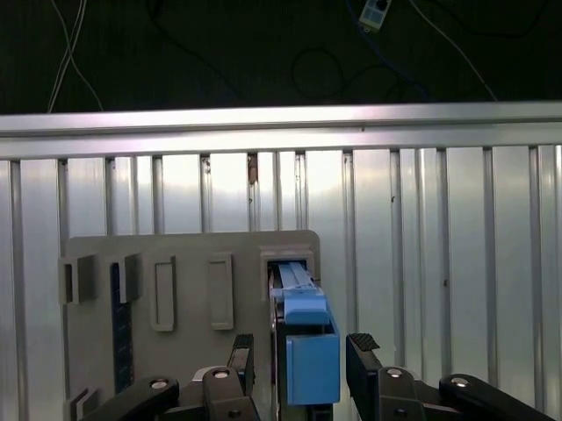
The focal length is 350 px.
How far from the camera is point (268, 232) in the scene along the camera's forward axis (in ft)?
0.93

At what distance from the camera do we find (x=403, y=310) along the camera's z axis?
0.968ft

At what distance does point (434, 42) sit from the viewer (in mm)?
1131

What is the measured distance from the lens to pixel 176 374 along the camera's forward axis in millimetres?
282

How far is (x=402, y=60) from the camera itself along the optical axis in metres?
1.13

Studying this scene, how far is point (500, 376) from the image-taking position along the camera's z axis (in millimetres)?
293

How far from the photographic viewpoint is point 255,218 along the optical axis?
0.969 ft

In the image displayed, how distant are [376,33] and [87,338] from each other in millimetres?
1188

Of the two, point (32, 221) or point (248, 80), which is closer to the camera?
point (32, 221)

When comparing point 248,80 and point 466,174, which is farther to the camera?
point 248,80

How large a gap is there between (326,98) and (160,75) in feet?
1.79

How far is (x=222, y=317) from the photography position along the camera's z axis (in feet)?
0.90

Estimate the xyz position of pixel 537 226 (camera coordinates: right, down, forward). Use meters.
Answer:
(0.222, 0.011, 0.296)

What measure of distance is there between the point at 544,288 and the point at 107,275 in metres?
0.37

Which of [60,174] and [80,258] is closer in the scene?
[80,258]

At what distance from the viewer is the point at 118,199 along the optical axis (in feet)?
0.95

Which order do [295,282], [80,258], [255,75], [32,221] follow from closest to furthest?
[295,282], [80,258], [32,221], [255,75]

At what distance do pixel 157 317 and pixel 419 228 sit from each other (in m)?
0.23

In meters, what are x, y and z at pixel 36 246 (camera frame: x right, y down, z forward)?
(-0.204, 0.027, 0.290)

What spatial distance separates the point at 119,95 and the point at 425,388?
124.8cm

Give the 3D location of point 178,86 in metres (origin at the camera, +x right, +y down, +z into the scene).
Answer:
(-0.326, -0.417, 1.129)

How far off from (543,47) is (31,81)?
5.546 ft

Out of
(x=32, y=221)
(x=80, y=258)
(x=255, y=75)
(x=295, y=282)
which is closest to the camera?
(x=295, y=282)
